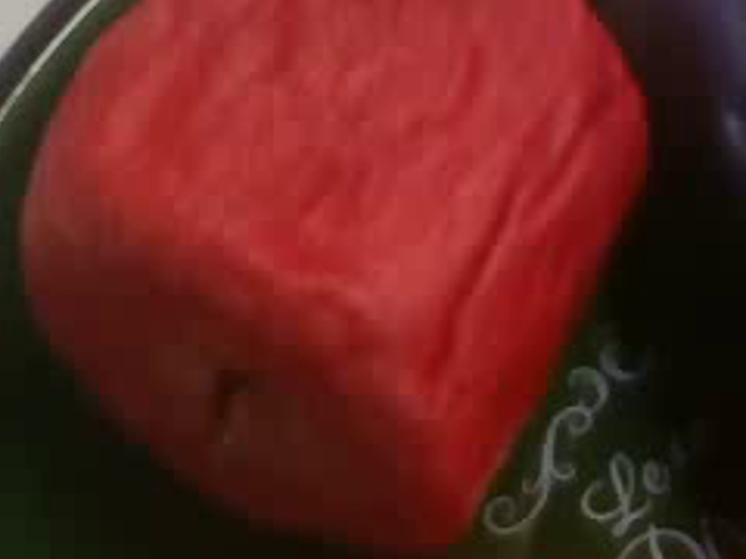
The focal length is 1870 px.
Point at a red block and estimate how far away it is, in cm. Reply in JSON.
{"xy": [334, 187], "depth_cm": 20.1}
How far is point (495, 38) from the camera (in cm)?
20.9
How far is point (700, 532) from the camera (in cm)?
24.7
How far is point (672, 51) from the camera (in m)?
0.233
